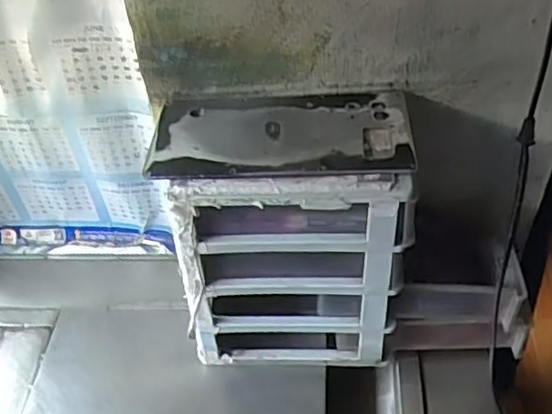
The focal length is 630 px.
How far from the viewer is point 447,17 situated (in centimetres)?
57.1

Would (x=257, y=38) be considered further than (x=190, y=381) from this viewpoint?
No

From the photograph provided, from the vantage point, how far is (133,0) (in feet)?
1.876

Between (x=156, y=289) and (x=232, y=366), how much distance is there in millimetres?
148

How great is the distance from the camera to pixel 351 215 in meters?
0.560

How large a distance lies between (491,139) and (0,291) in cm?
60.8

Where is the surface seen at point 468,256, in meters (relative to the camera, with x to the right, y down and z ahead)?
(0.218, 0.057, 0.712)

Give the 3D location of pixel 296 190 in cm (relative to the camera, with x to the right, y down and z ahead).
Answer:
(1.7, -1.4, 53.6)

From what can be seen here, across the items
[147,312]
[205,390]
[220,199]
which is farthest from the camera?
[147,312]

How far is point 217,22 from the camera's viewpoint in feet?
1.906

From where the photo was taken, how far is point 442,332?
66.7 centimetres

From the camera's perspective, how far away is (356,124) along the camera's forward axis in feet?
1.923

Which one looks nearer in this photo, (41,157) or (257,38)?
(257,38)

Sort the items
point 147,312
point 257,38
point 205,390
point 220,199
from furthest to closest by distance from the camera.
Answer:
1. point 147,312
2. point 205,390
3. point 257,38
4. point 220,199

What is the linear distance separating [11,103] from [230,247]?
31.2 centimetres

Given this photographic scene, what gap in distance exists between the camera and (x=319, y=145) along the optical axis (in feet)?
1.887

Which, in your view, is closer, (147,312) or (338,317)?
(338,317)

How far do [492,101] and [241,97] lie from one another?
0.252 m

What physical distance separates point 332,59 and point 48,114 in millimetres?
321

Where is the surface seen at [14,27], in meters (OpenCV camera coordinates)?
(-0.261, -0.180, 0.625)

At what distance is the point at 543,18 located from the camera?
559 mm

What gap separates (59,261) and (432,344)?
1.562 ft

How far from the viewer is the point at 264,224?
1.855ft
